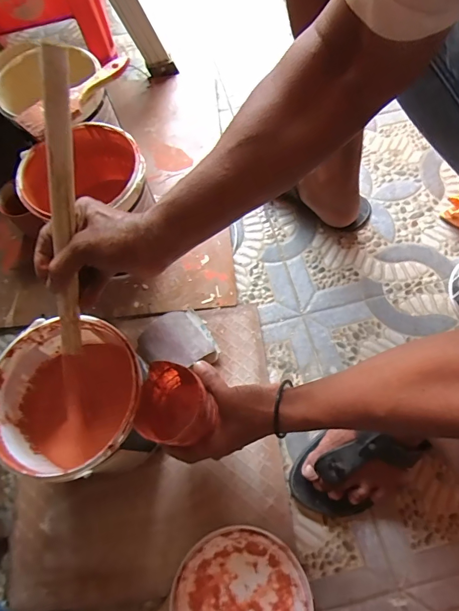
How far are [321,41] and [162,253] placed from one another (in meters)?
0.23

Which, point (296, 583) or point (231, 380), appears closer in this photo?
point (296, 583)

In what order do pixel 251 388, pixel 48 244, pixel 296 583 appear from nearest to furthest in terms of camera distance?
pixel 48 244 < pixel 251 388 < pixel 296 583

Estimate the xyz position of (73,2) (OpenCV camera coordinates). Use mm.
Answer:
(-332, -644, 818)

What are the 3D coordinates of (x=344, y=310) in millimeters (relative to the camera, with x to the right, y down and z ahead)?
(195, 8, 652)

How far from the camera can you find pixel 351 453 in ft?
1.69

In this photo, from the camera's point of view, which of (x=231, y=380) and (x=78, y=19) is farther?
(x=78, y=19)

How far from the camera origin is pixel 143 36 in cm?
82.9

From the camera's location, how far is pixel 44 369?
53.6 centimetres

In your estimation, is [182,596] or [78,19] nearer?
[182,596]

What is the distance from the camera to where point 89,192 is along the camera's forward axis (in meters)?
0.70

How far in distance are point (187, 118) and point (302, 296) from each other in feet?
1.56

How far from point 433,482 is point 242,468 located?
26.9 cm

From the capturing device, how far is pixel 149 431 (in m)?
0.43

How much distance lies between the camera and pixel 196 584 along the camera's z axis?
50.0 centimetres

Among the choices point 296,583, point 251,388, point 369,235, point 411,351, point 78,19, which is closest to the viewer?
point 411,351

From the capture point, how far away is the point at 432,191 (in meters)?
0.73

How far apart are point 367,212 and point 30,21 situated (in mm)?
769

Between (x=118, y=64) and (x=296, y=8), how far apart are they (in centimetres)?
28.7

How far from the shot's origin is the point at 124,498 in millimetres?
560

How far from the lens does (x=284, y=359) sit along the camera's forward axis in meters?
0.63

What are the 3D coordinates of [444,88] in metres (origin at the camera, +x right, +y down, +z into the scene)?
(0.223, -0.226, 0.400)

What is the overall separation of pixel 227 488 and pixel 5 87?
73.3cm
